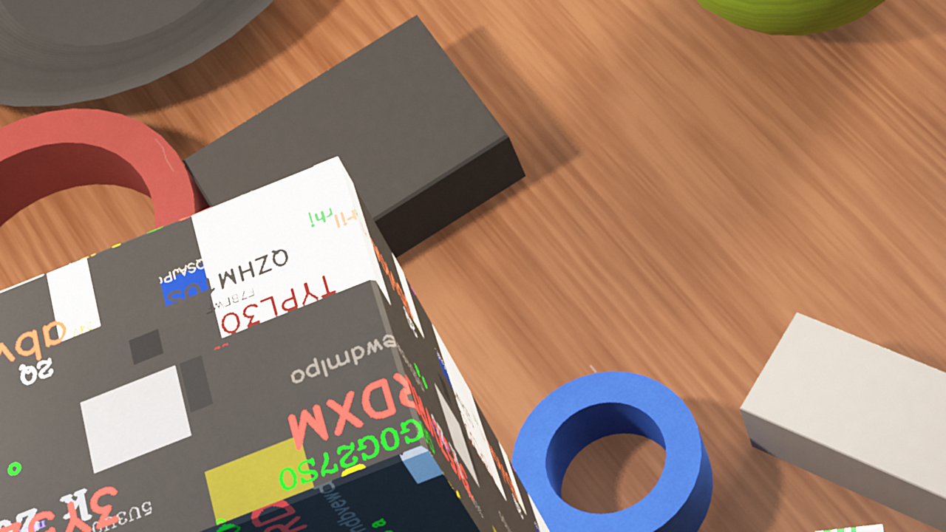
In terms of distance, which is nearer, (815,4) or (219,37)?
(815,4)

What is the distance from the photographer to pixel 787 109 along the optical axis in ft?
1.94

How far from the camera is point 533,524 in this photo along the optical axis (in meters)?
0.42

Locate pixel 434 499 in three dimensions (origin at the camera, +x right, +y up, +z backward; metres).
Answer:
(-0.006, -0.036, -0.311)

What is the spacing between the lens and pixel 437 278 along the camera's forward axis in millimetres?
591

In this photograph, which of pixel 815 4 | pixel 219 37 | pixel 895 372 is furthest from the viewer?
pixel 219 37

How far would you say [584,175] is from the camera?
23.48 inches

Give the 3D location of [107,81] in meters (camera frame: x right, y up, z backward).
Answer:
(-0.115, 0.058, -0.638)

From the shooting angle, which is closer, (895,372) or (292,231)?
(292,231)

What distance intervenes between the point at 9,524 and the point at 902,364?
0.27 meters

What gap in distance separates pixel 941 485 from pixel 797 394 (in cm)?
4.4

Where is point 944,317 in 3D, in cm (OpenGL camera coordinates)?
(12.6, -1.4, -54.3)

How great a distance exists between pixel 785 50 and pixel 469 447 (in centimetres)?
27.7

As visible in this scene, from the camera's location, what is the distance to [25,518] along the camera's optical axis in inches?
12.20

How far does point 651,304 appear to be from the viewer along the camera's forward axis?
22.37 inches

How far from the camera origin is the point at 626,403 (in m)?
0.53

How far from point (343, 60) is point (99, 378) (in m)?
0.30

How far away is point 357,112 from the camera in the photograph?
1.972ft

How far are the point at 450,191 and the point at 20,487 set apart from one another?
0.29 metres

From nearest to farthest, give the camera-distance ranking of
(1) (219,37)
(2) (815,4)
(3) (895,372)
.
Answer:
(3) (895,372)
(2) (815,4)
(1) (219,37)

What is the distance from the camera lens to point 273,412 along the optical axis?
0.31 metres

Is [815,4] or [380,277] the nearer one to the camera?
[380,277]

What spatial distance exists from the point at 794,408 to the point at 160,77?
25.3 centimetres
